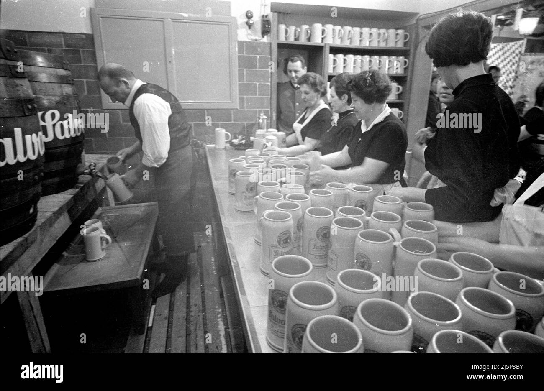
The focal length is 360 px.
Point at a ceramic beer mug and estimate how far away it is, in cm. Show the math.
Pixel: (280, 293)
Edges: (271, 346), (293, 255)
Apparent size = √((293 - 271)² + (346 - 255)²) = 94 px
Actual size ≈ 23.8 cm
Distance from the camera = focal length × actual size / apparent size = 360 × 23.8 / 94 = 91.1 cm
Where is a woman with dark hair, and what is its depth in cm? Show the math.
Pixel: (468, 126)
Edges: (466, 12), (468, 221)
Apparent size = √((468 - 466)² + (221 - 12)²) = 209 px
Actual size ≈ 74.9 cm
Distance from the camera = focal length × actual size / apparent size = 360 × 74.9 / 209 = 129.0 cm
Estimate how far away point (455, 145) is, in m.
1.288
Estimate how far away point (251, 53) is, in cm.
354.0
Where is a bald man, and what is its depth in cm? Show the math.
Pixel: (159, 161)
Edges: (121, 65), (183, 279)
Apparent size = √((183 - 121)² + (279 - 65)²) = 223 px
Actual size ≈ 154.8 cm
Distance from the camera = focal length × actual size / apparent size = 360 × 154.8 / 223 = 249.9 cm
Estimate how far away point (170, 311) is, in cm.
234.0
